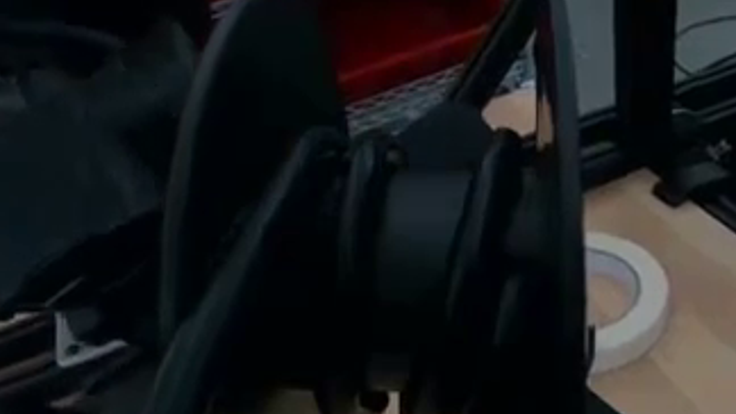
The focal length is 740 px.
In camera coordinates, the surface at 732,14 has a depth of 274.6 centimetres.
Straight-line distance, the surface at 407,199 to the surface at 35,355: 48.8 centimetres.
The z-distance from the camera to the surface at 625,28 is 50.9 centimetres.
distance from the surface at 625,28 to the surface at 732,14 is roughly 262.9 centimetres
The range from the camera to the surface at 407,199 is 11.3 centimetres.
